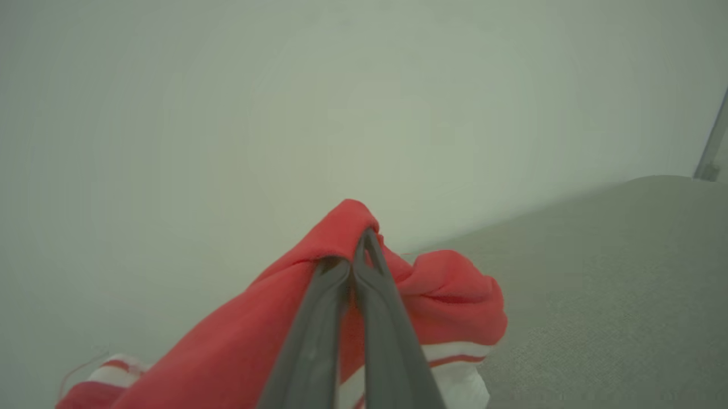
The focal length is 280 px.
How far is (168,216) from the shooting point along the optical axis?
13.53 inches

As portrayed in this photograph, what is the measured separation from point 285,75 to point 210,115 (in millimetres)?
94

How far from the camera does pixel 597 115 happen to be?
52.1cm

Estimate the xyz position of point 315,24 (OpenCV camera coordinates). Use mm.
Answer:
(-54, -220, 299)

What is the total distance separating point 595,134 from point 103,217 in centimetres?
81.6

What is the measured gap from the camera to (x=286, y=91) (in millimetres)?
321

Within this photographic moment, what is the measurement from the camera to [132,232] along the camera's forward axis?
13.34 inches

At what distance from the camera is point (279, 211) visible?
0.387 meters

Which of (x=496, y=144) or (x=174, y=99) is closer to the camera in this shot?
(x=174, y=99)

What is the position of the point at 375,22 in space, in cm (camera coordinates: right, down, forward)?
(1.2, -24.1, 32.5)

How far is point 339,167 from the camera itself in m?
0.385

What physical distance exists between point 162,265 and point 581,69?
2.408ft

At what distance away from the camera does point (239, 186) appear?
0.355m

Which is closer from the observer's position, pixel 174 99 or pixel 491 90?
pixel 174 99

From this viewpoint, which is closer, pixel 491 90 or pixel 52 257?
pixel 52 257

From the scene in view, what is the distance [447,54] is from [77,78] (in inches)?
16.77

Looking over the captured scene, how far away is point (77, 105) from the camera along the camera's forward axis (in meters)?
0.264
